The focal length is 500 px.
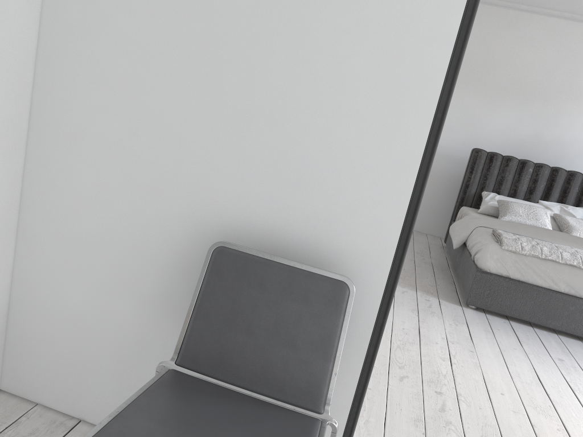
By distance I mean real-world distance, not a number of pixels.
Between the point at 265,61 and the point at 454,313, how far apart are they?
9.30 ft

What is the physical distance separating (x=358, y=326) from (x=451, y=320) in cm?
229

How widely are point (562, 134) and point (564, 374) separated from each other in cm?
362

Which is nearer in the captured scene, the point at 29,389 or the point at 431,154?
the point at 431,154

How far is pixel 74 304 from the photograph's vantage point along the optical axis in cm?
167

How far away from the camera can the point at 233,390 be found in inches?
52.8

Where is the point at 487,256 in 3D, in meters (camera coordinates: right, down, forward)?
(1.46, 0.30, 3.76)

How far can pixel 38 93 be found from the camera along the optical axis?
157 cm

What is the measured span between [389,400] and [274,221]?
129 cm

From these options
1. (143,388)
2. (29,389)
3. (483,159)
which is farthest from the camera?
(483,159)

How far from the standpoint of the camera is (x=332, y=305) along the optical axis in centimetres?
133

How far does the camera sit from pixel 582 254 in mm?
3745

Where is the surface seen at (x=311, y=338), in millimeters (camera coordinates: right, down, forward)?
(53, 322, 1336)

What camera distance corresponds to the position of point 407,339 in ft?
9.94

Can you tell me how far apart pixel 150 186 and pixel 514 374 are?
7.90 ft

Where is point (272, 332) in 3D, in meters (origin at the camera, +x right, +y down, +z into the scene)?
(-0.05, 0.31, 1.35)

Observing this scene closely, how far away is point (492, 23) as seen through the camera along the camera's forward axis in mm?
5743

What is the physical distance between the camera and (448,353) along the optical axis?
296cm

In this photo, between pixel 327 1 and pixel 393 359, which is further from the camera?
pixel 393 359

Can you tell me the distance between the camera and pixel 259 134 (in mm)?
1434

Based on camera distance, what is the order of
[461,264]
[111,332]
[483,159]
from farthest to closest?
[483,159]
[461,264]
[111,332]

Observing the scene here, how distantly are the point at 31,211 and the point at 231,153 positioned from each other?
2.36ft

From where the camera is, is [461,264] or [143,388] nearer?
[143,388]
